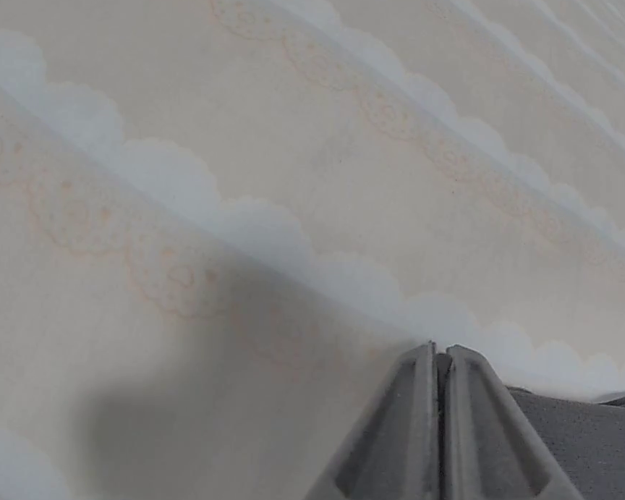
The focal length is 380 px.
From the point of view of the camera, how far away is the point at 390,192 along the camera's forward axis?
117mm

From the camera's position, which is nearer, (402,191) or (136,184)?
(136,184)

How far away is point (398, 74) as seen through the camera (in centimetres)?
12.8

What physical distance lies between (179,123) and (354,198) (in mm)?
54

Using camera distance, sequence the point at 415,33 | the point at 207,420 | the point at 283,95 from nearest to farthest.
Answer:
the point at 207,420 → the point at 283,95 → the point at 415,33

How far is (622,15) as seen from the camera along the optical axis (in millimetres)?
261

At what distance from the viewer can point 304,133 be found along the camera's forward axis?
11.2 cm

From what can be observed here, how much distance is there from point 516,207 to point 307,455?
112 millimetres

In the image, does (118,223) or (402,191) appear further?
(402,191)

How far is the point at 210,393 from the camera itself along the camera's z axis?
3.58 inches

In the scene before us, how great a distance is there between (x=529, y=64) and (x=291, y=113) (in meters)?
0.141

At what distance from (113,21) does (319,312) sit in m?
0.103

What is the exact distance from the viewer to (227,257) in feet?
0.323

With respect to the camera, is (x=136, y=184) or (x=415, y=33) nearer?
(x=136, y=184)

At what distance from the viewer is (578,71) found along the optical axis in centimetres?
17.9

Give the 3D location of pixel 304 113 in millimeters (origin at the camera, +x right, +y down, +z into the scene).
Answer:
(-4, -41, 113)

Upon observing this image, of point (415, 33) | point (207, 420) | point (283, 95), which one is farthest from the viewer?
point (415, 33)

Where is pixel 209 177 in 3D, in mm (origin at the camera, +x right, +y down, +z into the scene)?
(-28, -18, 101)

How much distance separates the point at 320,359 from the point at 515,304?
7.2 centimetres

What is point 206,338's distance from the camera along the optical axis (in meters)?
0.093

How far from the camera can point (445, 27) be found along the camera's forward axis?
0.144 metres

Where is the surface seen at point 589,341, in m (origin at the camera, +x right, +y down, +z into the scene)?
(0.109, 0.044, 0.129)

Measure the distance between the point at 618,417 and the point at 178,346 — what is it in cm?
14.7
